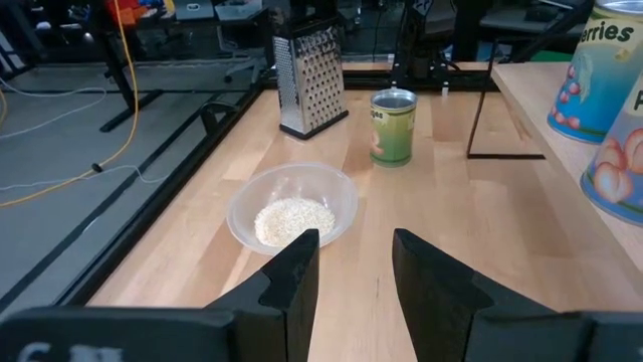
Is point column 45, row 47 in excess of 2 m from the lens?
yes
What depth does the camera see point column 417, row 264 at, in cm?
About 8.3 cm.
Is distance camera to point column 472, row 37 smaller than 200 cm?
yes
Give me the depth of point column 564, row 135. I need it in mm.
That's 282 mm.
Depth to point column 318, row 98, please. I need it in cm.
About 58.3 cm.
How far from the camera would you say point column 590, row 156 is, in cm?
25.7 cm or so.
